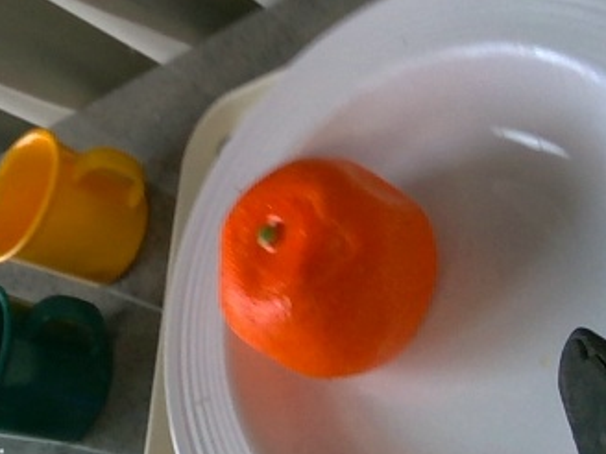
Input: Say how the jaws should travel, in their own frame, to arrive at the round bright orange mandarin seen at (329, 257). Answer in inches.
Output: 1.3 inches right, 2.4 inches down, 4.2 inches forward
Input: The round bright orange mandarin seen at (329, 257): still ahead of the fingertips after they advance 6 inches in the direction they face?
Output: no
